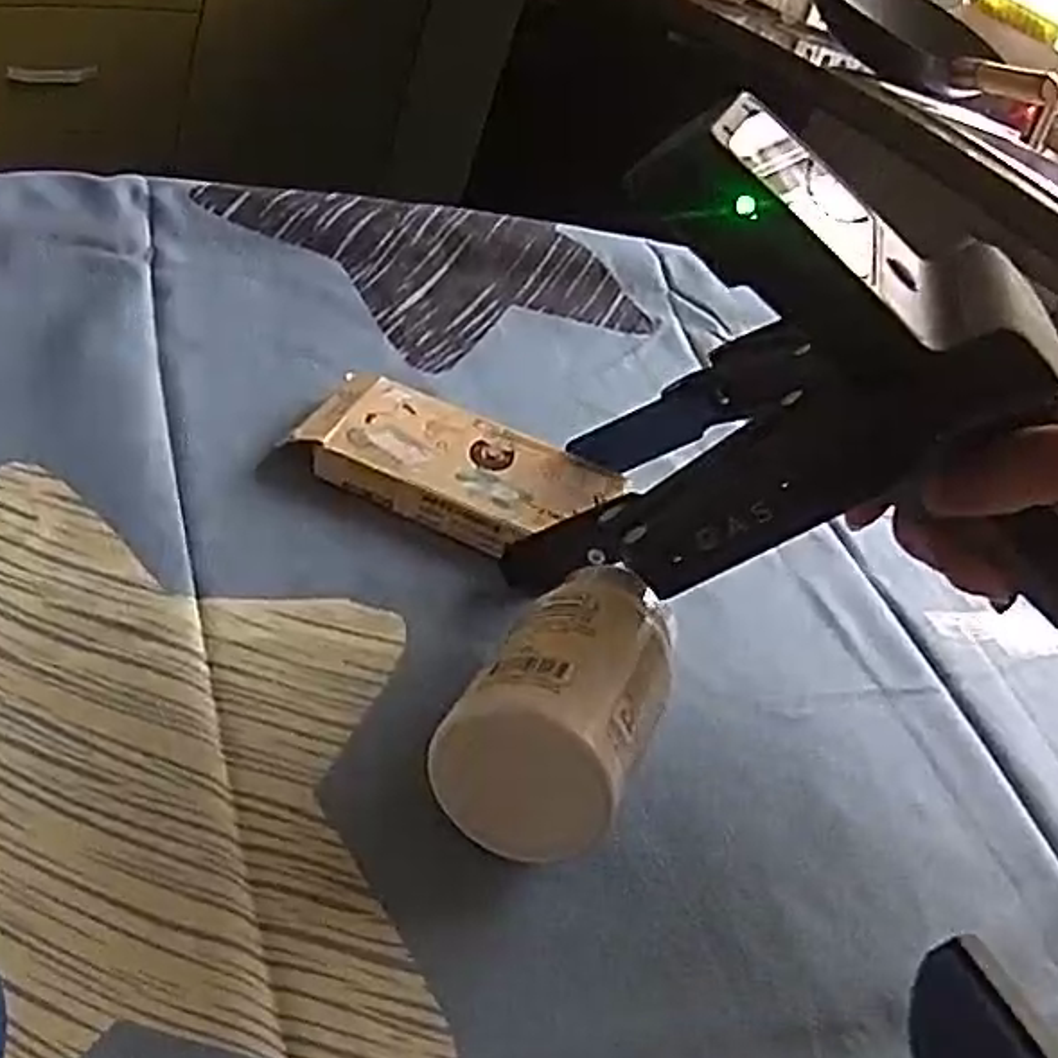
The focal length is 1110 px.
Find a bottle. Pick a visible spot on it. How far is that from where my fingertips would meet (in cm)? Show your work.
Where the fingertips would meet: pixel (451, 934), depth ≈ 13.1 cm
Bottle: pixel (555, 724), depth ≈ 24.3 cm
Ahead = object depth - fingertip depth = 24.3 - 13.1 = 11.2 cm
Right of the fingertips ≈ 2.3 cm
Down from the fingertips ≈ -1.7 cm
Total distance = √(ahead² + right² + down²) = √(11.2² + 2.3² + (-1.7)²) = 11.6 cm
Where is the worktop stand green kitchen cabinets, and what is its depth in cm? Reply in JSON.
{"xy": [70, 8], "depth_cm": 141.6}
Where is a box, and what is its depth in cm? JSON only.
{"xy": [446, 457], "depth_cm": 37.5}
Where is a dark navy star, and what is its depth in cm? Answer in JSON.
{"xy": [446, 273], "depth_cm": 49.6}
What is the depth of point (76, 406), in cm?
36.2
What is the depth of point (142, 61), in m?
1.539
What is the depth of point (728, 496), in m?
0.284
